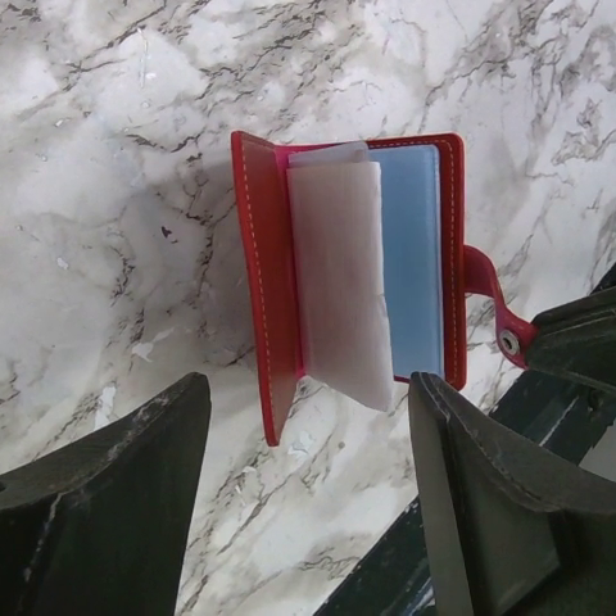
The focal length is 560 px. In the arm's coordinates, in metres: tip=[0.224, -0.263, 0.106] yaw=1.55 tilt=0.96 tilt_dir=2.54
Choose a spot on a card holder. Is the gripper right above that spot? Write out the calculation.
Card holder: at (259, 157)
Where the gripper would land: (174, 340)
Error right in the image ~ 0.011 m
Error up in the image ~ 0.066 m
Image right, in the arm's axes = (cos(yaw), sin(yaw)) = (cos(1.55), sin(1.55)) = (0.021, 1.000)
Image up, in the arm's axes = (-sin(yaw), cos(yaw)) = (-1.000, 0.021)
Move = error right * image right + error up * image up = 0.011 * (0.021, 1.000) + 0.066 * (-1.000, 0.021) = (-0.066, 0.012) m
Goal = tip + move = (0.224, -0.263) + (-0.066, 0.012) = (0.158, -0.251) m
Length of the move = sqrt((-0.066)**2 + 0.012**2) = 0.067 m
Lined up (within 0.02 m)? 0.067 >= 0.02, so no
